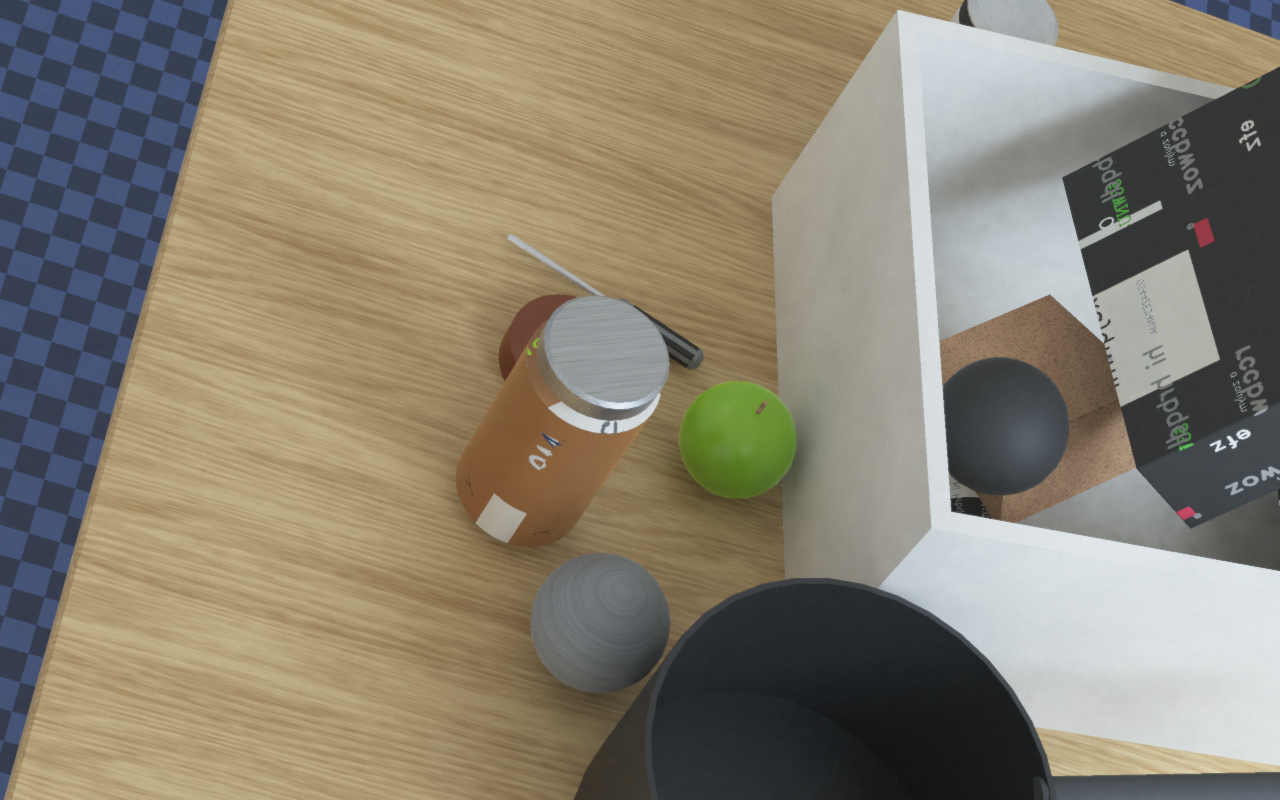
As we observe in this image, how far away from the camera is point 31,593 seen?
7.105ft

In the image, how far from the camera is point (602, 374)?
135.1cm

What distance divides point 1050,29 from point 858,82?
12.0cm

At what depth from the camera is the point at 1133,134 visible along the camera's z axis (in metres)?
1.562

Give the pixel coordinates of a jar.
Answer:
(562, 420)

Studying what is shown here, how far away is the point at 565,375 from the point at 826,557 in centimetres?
18.7

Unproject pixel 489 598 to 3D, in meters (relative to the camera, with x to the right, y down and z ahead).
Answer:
(-0.073, 0.096, 1.434)

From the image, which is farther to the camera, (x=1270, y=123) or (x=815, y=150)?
(x=815, y=150)

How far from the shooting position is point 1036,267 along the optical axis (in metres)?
1.663

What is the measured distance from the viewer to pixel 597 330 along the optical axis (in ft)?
4.469

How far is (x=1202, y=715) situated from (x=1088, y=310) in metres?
0.268

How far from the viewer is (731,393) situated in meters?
1.482

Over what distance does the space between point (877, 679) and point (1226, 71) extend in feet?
1.843

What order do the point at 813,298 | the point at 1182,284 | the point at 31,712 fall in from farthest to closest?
1. the point at 813,298
2. the point at 1182,284
3. the point at 31,712

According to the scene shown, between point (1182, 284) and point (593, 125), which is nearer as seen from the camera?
point (1182, 284)

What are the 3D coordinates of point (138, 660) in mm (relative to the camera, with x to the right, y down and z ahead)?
(-229, 119, 1353)

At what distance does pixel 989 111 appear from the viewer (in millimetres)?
1545

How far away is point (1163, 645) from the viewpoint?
56.31 inches
